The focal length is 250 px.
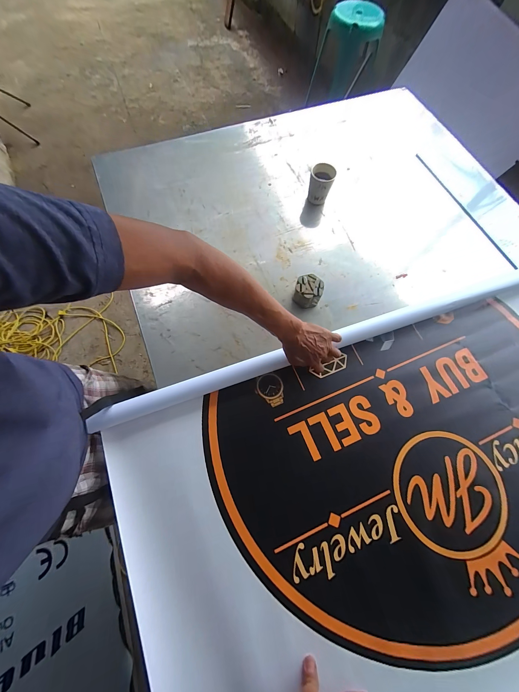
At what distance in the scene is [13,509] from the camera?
0.788ft

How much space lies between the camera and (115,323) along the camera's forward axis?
1451 millimetres

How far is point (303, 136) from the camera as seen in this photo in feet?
2.81

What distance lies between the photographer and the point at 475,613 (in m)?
0.46

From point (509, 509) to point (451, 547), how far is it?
153 millimetres

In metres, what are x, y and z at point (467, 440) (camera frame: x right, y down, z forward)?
(0.469, 0.213, 0.555)

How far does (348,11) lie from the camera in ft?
4.34

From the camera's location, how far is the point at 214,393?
56.3cm

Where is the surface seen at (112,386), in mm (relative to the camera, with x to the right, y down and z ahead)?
(-383, 106, 644)

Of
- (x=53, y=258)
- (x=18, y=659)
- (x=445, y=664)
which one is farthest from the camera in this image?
(x=18, y=659)

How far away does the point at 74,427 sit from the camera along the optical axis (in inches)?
16.39

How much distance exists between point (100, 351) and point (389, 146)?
5.335 feet

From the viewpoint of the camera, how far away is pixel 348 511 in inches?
19.98

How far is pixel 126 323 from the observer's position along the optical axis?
1476 mm

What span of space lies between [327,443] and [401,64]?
8.226 feet

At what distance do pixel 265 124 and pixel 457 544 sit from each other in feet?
4.33

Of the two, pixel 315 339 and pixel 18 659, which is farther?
pixel 18 659

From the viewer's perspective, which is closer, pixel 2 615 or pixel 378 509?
pixel 378 509

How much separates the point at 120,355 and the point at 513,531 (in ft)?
5.20

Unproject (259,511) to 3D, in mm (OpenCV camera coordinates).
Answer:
(0, 339, 506)

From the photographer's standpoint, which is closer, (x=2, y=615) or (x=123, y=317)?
(x=2, y=615)

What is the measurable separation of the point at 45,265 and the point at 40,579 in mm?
1188

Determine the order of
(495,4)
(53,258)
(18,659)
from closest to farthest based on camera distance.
(53,258), (18,659), (495,4)
